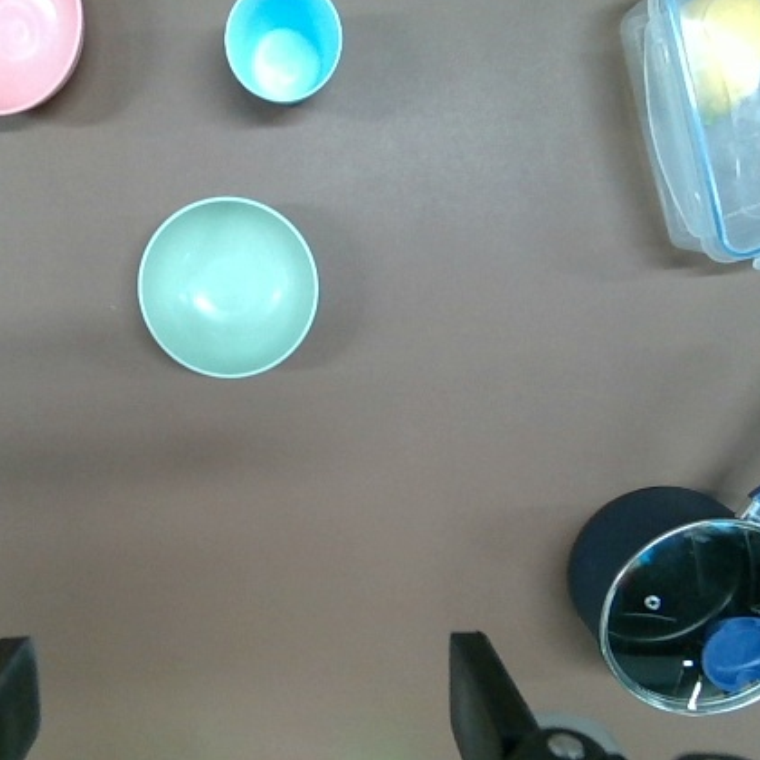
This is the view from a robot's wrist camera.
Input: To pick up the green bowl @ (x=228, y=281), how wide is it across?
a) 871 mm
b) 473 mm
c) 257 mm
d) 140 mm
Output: d) 140 mm
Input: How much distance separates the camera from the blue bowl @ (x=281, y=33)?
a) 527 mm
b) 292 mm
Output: a) 527 mm
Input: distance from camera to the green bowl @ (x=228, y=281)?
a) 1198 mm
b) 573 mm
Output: b) 573 mm
